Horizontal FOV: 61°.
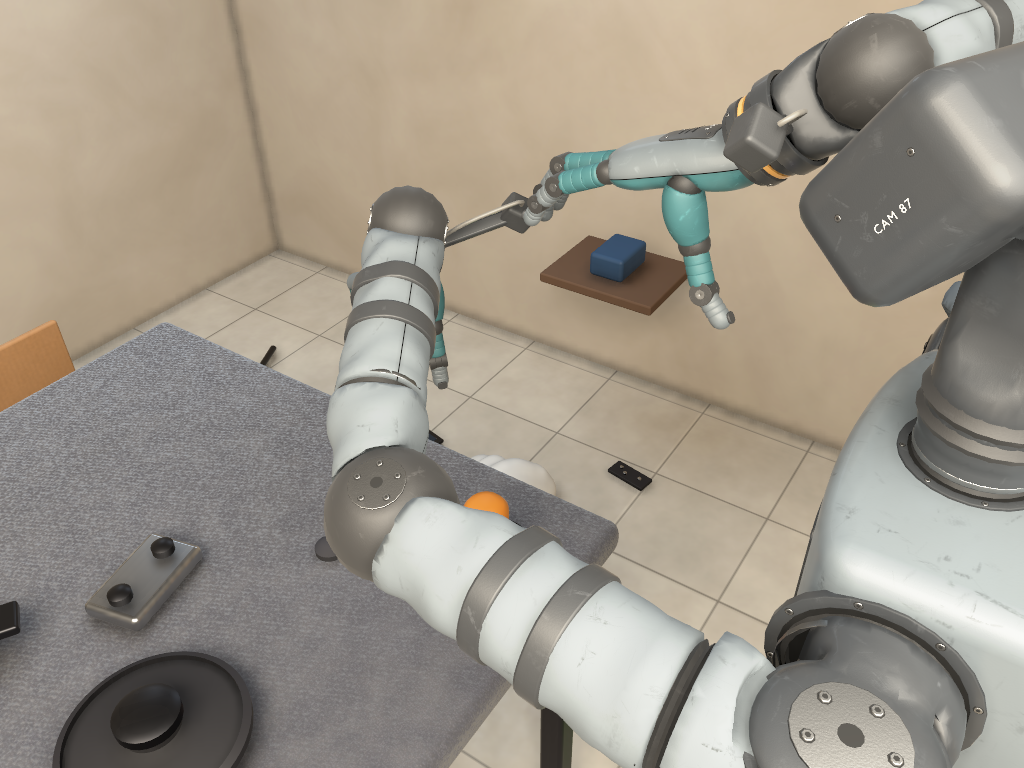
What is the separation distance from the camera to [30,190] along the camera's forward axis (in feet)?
7.94

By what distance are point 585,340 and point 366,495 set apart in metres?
2.18

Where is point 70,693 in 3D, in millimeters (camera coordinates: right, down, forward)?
(-491, 344, 965)

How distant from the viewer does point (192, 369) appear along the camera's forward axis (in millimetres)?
1459

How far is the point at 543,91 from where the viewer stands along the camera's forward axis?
7.468 ft

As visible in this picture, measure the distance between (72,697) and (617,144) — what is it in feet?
5.79

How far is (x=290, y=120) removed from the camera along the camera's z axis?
2884 millimetres

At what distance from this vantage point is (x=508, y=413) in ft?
8.11

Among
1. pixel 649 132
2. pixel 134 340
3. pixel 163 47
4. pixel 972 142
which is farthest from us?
pixel 163 47

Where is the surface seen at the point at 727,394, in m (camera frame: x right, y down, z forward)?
(0.607, 0.030, 2.442)

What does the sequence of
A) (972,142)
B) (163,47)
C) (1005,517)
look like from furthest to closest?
(163,47), (1005,517), (972,142)

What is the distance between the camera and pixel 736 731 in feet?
1.27

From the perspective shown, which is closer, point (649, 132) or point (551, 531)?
point (551, 531)

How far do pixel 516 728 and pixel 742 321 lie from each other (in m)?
1.19

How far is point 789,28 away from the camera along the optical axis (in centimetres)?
185.3

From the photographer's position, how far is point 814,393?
7.480 ft

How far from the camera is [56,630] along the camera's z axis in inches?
40.69

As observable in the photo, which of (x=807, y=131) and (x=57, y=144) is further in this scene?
(x=57, y=144)

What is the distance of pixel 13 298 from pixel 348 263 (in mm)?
1058

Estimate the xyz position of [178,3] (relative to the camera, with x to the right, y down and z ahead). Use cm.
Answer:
(-100.4, -114.5, 261.1)

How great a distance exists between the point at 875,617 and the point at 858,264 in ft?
0.57

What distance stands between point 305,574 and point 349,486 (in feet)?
2.14

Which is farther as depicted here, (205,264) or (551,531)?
(205,264)
